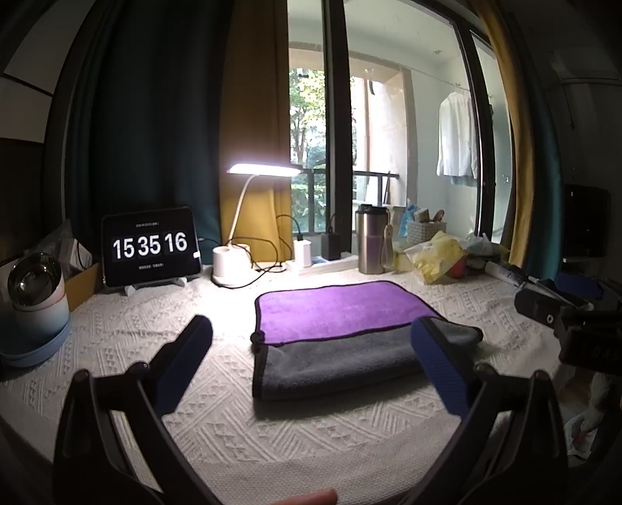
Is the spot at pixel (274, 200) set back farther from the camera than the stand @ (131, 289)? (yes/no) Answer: yes
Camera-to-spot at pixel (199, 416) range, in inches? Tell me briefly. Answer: Roughly 6.8 in.
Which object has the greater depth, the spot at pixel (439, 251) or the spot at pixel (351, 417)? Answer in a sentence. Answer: The spot at pixel (439, 251) is deeper.
